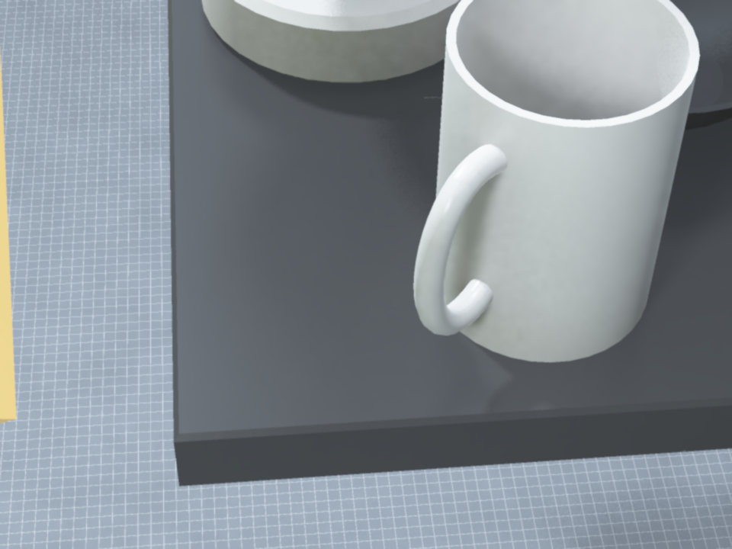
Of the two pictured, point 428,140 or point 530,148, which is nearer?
point 530,148

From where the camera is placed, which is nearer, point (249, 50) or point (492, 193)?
point (492, 193)

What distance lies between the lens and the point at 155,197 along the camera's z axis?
5.292 feet

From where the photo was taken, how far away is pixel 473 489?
137.7cm

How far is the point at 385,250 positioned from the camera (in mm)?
599

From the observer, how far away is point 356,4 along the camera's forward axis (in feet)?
2.110

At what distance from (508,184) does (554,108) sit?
0.082 m

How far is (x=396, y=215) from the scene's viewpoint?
0.612 meters

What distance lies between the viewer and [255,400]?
55.0cm

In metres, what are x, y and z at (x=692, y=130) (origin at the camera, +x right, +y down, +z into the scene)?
(0.133, -0.058, 0.646)

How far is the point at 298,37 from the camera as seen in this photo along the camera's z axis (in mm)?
644

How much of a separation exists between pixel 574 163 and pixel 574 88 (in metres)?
0.085

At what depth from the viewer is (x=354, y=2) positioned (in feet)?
2.112

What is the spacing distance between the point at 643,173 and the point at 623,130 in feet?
0.084

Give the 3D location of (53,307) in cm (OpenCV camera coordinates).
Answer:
(-29.7, 3.2, 151.2)

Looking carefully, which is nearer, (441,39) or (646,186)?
(646,186)

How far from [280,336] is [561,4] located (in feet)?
0.502
